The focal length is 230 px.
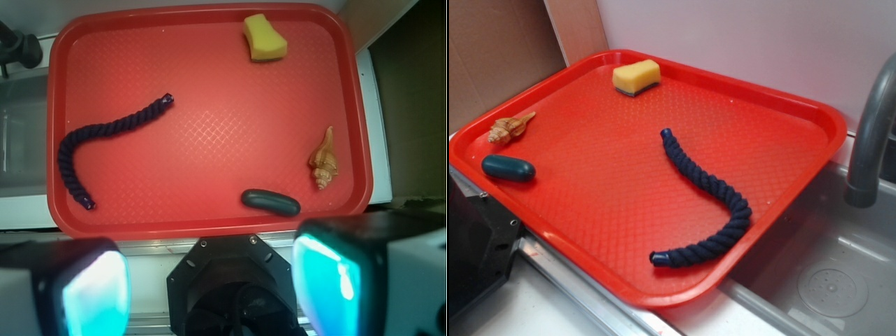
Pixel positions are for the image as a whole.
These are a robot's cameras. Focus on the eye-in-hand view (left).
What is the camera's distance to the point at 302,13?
0.963ft

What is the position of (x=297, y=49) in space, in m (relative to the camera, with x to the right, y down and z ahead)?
(0.115, -0.164, 0.301)

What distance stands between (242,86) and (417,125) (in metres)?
0.22

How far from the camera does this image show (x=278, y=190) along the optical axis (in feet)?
0.94

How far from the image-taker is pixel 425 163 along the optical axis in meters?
0.25

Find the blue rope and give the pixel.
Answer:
(105, 130)

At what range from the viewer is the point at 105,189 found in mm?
280

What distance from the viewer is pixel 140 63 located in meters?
0.29

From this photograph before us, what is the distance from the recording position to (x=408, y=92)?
0.859ft

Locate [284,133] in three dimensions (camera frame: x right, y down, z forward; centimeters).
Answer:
(9.2, -4.7, 29.2)

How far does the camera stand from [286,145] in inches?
11.43

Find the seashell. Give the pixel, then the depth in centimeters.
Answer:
[323,159], 27.7 centimeters

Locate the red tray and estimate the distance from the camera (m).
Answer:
(210, 220), 0.277 m

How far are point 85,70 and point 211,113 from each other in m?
0.18

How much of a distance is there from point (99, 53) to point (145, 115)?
0.12 metres

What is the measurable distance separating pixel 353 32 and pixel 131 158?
338 millimetres

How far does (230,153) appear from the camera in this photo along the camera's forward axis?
11.33 inches

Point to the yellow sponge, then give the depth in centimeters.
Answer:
(265, 39), 28.4 centimeters
